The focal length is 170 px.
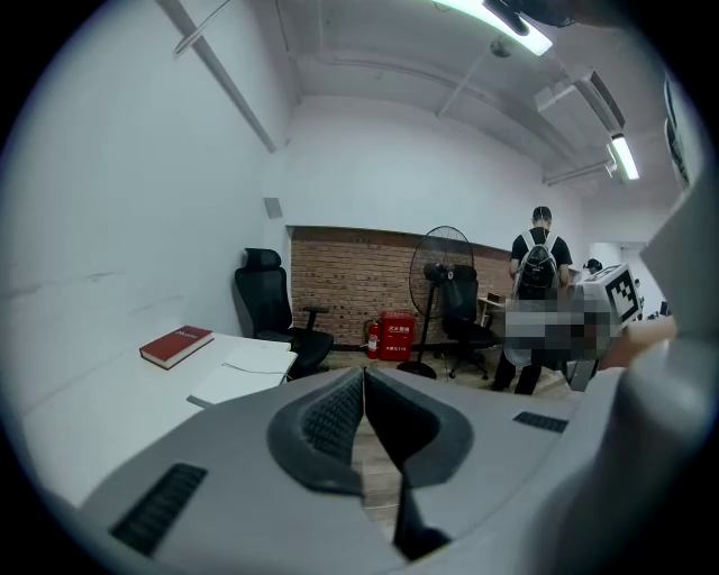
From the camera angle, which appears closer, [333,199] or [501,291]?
[333,199]

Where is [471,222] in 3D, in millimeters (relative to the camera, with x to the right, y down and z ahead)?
(1272, -732, 1655)

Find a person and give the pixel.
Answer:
(539, 271)

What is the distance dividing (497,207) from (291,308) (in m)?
2.769

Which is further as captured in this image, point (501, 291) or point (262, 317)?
point (501, 291)

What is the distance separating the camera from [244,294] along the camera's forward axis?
1.026m

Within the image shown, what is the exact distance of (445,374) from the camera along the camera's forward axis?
1577 mm

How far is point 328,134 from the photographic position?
1.387 meters

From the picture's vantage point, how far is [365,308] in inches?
74.85

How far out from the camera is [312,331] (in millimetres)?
1434

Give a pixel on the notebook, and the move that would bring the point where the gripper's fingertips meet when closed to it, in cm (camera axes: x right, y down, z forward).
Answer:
(245, 372), offset (-34.4, 19.9, 30.6)

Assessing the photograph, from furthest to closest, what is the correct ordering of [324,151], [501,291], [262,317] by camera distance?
[501,291] → [324,151] → [262,317]

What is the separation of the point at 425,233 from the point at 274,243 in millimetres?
1510

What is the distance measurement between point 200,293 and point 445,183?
2.300 metres

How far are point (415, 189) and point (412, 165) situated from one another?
27.0 cm

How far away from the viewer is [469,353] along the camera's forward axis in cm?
165.8

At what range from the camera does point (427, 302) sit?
4.751 feet

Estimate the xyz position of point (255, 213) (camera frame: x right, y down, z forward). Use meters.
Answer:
(-0.855, -0.608, 1.212)

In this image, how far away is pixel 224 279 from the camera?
0.926 metres
